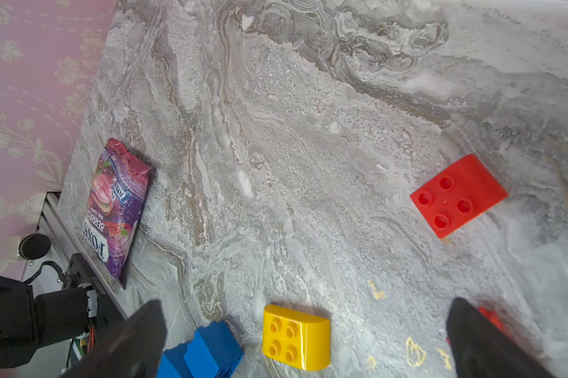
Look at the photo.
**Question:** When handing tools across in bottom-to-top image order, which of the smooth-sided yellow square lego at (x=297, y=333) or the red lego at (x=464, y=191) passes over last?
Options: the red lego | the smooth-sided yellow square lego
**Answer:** the red lego

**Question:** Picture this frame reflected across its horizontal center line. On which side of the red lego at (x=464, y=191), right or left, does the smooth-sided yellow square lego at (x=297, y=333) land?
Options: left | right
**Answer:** left

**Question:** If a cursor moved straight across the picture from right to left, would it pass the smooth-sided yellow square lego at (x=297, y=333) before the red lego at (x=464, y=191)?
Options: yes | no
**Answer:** no

